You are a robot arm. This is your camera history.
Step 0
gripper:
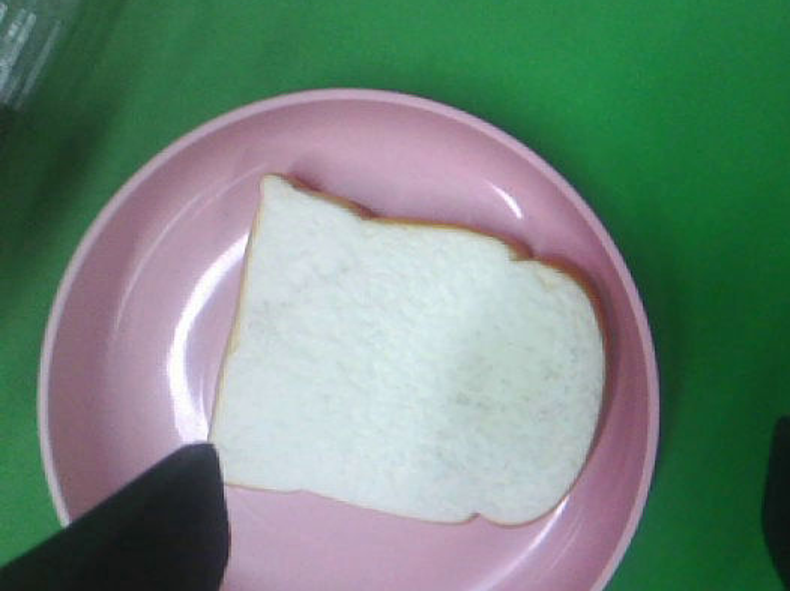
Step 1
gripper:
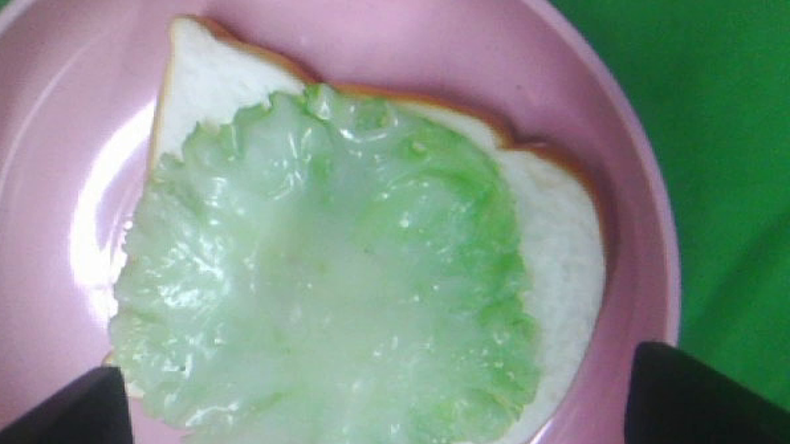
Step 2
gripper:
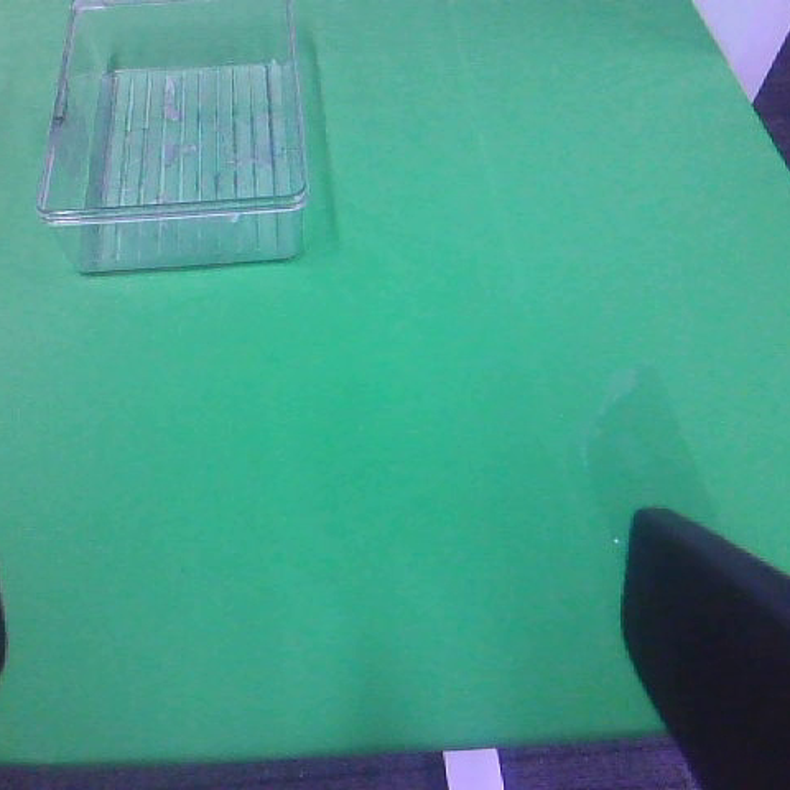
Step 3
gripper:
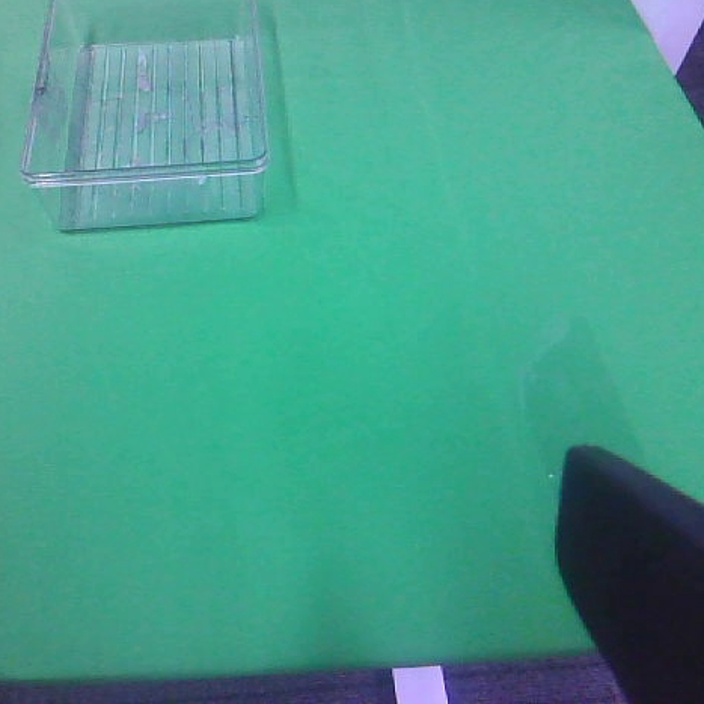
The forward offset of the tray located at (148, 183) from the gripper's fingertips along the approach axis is 0.307 meters.
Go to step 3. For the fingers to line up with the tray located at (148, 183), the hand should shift 0.055 meters to the left.
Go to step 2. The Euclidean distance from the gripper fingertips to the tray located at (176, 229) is 0.315 meters.
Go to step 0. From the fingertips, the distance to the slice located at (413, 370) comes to 0.134 meters.
